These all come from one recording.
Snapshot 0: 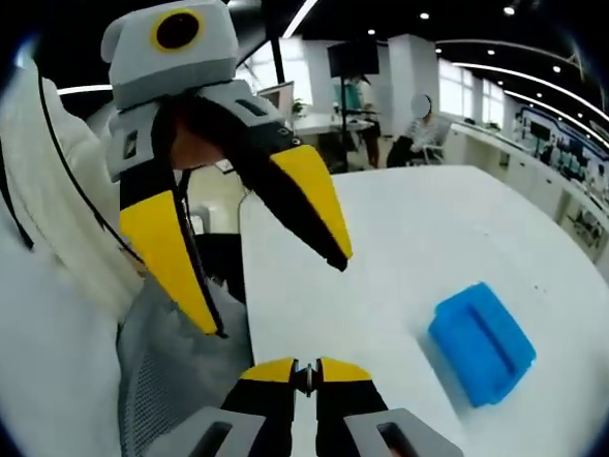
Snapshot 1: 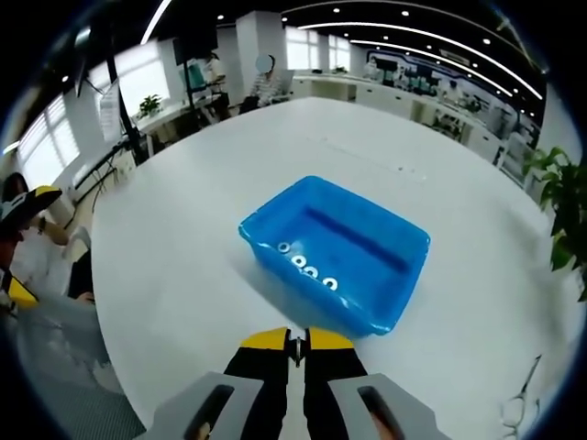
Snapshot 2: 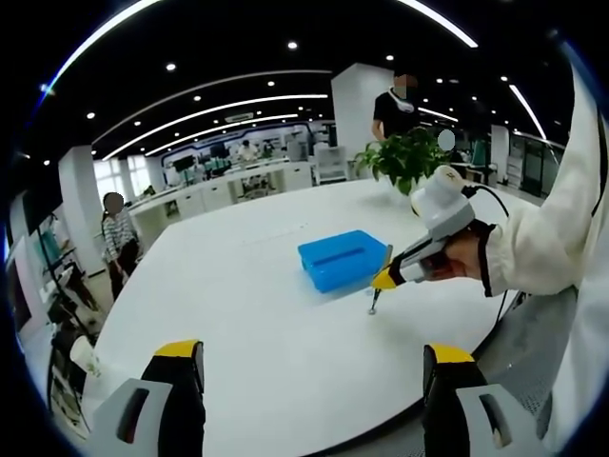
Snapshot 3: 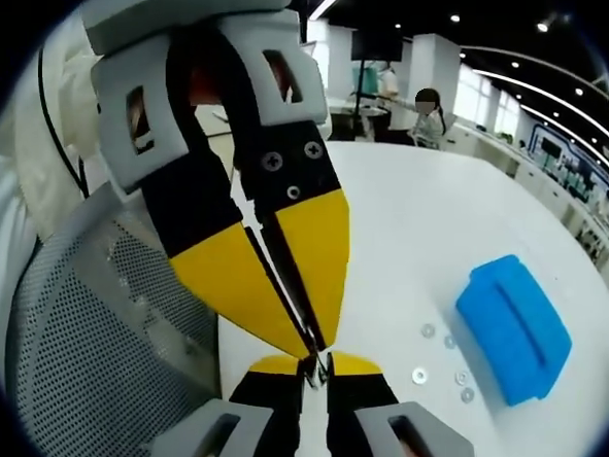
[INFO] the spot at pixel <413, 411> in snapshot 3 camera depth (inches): 1.6
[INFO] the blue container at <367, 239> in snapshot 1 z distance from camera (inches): 8.9
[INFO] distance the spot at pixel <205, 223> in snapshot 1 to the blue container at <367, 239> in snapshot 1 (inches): 8.9
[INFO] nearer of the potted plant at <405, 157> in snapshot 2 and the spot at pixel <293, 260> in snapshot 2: spot at pixel <293, 260> in snapshot 2
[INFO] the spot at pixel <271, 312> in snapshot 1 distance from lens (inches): 7.2
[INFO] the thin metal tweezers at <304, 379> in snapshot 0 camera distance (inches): 3.4
